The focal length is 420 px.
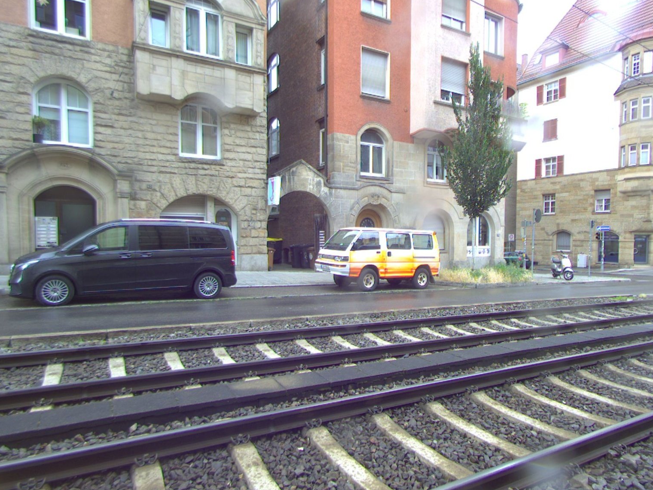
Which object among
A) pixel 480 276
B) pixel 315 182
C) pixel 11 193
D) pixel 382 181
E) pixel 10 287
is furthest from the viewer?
pixel 382 181

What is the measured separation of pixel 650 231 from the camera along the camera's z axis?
104 ft

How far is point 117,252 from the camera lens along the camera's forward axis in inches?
387

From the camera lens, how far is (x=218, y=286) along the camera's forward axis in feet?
41.5

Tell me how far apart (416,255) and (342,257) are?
2896 millimetres

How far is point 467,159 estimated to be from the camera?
53.1ft

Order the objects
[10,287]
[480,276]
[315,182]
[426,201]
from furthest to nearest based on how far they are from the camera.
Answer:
[426,201]
[315,182]
[480,276]
[10,287]

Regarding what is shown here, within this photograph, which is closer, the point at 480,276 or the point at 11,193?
the point at 11,193

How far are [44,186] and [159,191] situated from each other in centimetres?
330

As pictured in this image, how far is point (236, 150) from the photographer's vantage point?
1589 cm

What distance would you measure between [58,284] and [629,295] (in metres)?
15.4

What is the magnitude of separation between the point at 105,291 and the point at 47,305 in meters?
1.13

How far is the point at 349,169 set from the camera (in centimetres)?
1831

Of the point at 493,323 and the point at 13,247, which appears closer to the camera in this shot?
the point at 493,323

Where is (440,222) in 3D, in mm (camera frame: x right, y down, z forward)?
(5877, -1103, 21448)

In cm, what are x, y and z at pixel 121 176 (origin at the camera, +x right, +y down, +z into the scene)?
(-655, -212, 1384)

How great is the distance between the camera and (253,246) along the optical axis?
16253 mm

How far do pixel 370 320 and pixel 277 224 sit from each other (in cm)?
1603

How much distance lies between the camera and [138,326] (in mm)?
9970

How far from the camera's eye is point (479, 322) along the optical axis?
332 inches

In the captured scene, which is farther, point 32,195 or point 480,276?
point 480,276

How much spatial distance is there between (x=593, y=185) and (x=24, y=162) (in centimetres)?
3756

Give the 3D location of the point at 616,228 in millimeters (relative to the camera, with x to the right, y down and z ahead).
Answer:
(22944, -1272, 32536)
